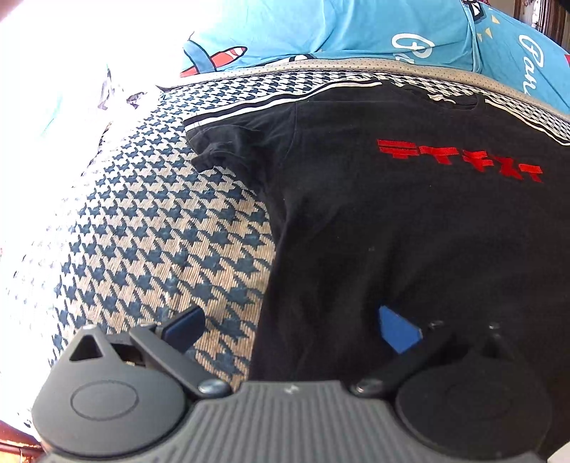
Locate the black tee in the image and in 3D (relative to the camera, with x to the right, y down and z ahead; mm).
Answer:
(409, 232), at (82, -9, 172)

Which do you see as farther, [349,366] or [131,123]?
[131,123]

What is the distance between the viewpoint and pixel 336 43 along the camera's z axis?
341 millimetres

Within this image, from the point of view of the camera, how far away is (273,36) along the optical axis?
0.34 meters

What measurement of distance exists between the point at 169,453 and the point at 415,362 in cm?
6.9

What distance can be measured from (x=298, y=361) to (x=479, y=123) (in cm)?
33.1

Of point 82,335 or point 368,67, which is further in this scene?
point 368,67

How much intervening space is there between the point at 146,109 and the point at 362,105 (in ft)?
1.05

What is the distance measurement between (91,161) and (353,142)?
32.3 centimetres

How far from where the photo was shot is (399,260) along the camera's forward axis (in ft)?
0.53

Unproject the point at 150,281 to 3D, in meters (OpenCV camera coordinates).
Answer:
(-0.099, 0.026, 0.166)

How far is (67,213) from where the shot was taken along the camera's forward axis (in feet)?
0.70

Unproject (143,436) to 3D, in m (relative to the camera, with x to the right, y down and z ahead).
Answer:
(-0.031, 0.040, 0.038)

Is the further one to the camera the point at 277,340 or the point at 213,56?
the point at 213,56

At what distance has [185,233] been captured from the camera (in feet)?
0.62

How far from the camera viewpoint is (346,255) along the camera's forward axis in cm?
16.3

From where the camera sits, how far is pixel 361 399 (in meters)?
0.06

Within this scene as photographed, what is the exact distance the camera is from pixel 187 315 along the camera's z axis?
0.12 meters
